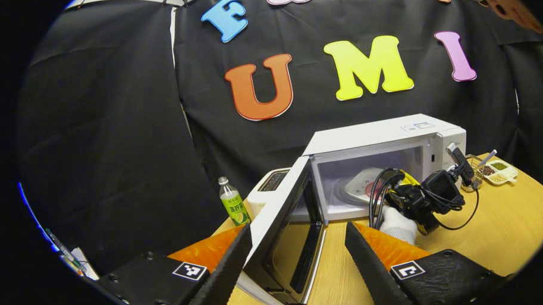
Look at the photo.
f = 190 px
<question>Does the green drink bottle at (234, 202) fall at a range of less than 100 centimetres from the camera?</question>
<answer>yep</answer>
